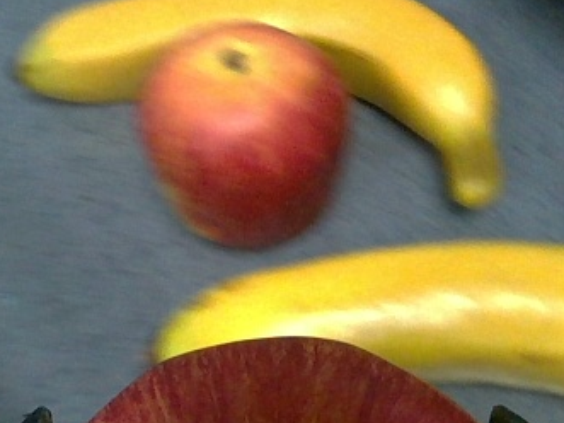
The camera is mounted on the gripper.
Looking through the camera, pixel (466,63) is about 25.2 centimetres away.
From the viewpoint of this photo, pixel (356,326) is 18.8 centimetres away.
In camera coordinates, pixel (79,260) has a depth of 24.4 centimetres.
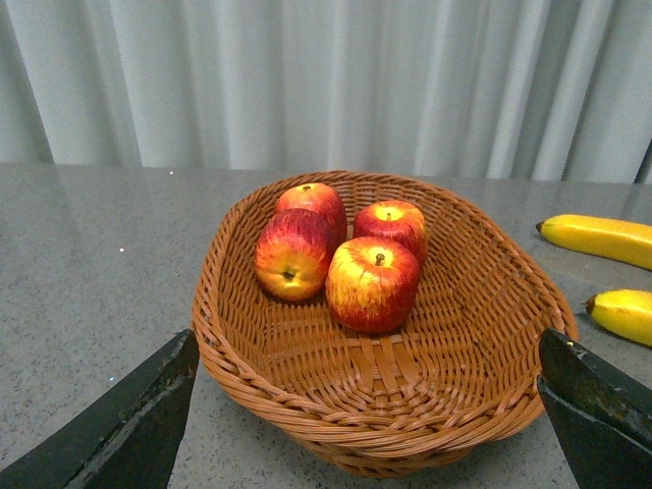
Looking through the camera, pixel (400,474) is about 21.4 centimetres away.
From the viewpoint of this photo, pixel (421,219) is 35.2 centimetres away.
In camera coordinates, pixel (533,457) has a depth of 23.3 centimetres.
